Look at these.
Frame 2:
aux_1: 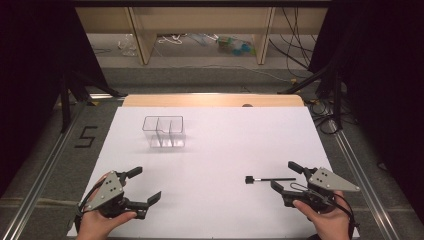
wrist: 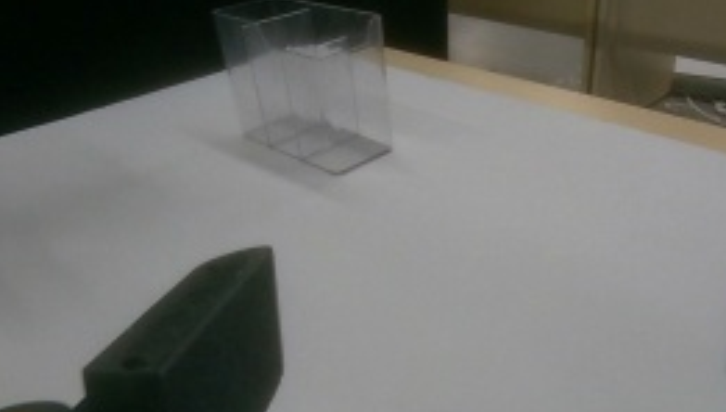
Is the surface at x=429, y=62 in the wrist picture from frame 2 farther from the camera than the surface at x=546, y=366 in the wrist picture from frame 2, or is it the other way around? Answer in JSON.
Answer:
{"value": "surface at x=429, y=62 in the wrist picture from frame 2"}
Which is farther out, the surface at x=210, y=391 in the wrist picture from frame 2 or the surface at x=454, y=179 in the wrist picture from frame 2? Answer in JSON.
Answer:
{"value": "surface at x=454, y=179 in the wrist picture from frame 2"}
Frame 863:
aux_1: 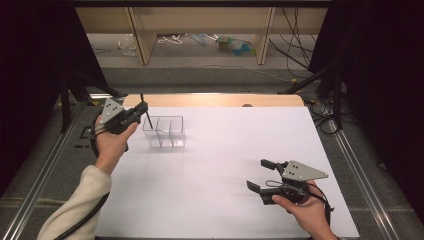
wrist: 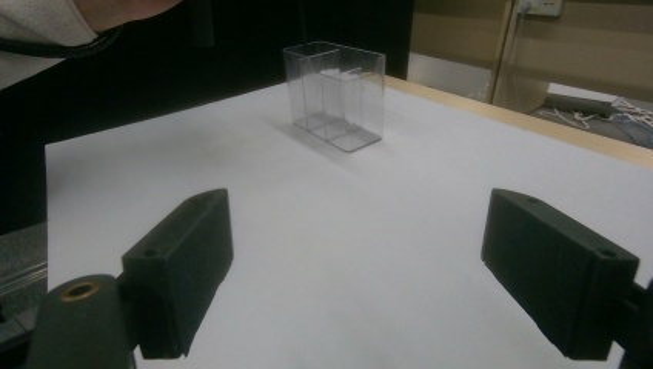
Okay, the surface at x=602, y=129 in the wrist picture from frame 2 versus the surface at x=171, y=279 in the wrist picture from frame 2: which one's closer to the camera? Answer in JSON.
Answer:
{"value": "surface at x=171, y=279 in the wrist picture from frame 2"}
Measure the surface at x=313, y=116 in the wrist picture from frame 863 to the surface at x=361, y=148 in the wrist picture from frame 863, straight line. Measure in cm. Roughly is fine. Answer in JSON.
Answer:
{"value_cm": 7}
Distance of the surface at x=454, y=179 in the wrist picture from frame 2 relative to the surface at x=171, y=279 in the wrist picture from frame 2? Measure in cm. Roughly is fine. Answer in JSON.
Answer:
{"value_cm": 19}
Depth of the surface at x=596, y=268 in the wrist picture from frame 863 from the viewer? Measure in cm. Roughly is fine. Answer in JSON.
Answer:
{"value_cm": 7}
